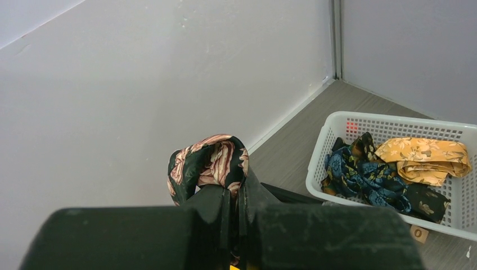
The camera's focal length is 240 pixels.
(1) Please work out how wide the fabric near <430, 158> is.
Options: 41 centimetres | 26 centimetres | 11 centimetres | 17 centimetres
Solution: 11 centimetres
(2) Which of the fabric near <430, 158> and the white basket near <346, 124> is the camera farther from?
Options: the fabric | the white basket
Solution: the white basket
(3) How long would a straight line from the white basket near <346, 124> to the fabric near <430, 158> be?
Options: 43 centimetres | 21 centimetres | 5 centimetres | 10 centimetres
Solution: 21 centimetres
